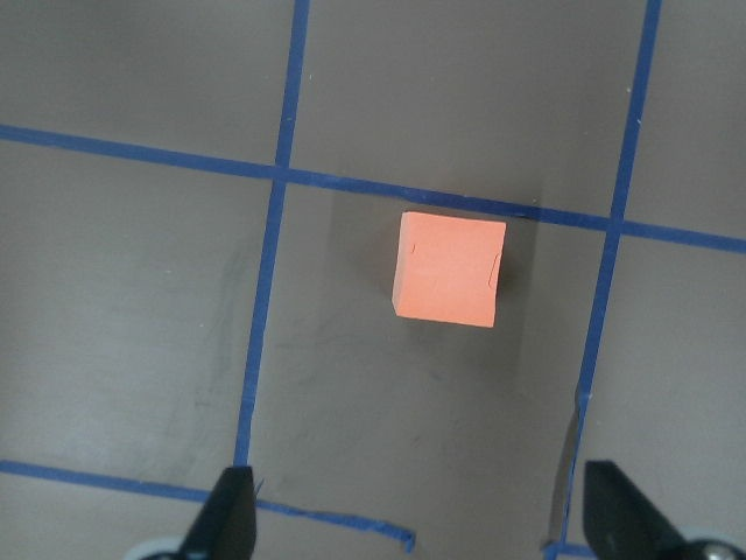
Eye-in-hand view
| end effector tip to the orange block distance (cm) | 17.4 |
